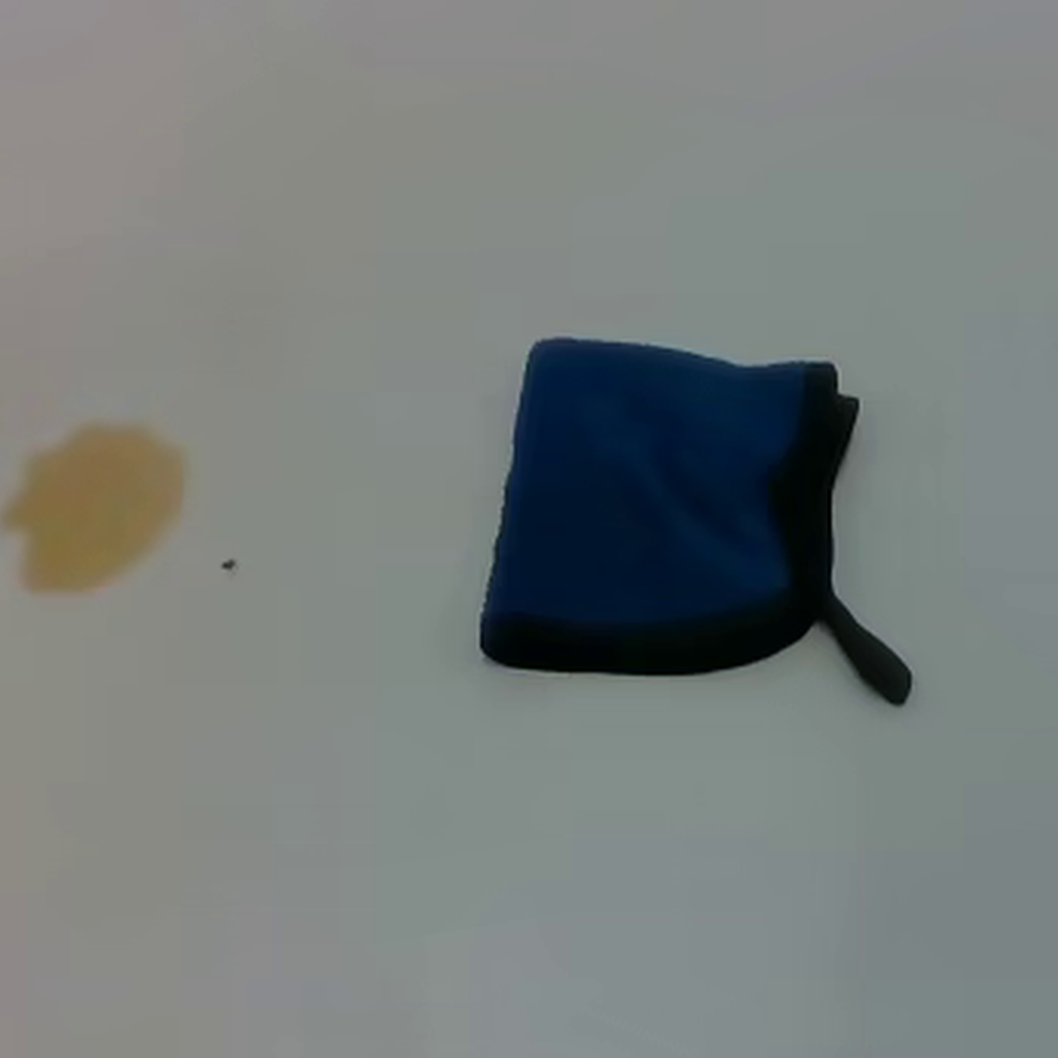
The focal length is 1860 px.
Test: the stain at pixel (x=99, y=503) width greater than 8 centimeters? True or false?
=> false
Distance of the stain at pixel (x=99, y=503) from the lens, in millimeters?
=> 601 millimeters
